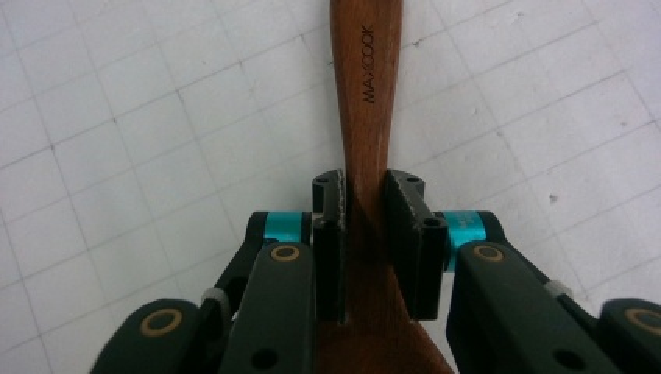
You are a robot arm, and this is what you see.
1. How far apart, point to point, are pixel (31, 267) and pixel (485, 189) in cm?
~15.4cm
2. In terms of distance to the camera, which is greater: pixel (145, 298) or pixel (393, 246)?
Pixel (145, 298)
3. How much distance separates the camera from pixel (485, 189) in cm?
~11.0cm
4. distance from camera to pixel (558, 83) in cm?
~11.4cm
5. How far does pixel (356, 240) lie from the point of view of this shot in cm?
~9.1cm
